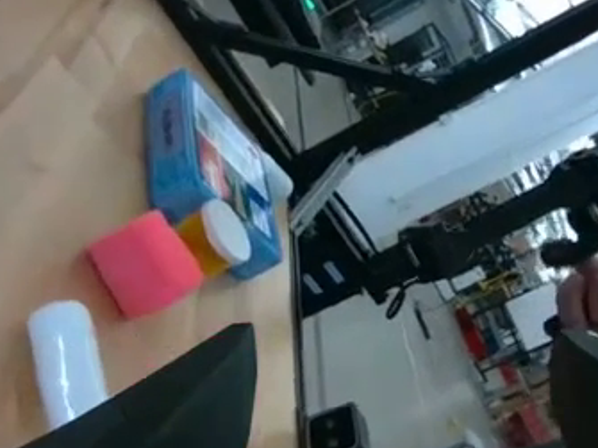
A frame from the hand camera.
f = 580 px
Would carrying the blue first-aid box located at <206, 159> to the small white tube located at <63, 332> move it farther from the camera or closer to the camera? -> Closer.
relative to the blue first-aid box located at <206, 159>, is the small white tube left or right in the picture? -> Left.
For the blue first-aid box located at <206, 159> to reach the location of the white cap located at <225, 227>, what distances along the camera's left/right, up/down and forward/back are needed? Roughly is fine. -> 1 in right, 2 in down, 3 in back.
In the displayed image, does the small white tube lie down or up relative to the blue first-aid box located at <206, 159>? -> Down.
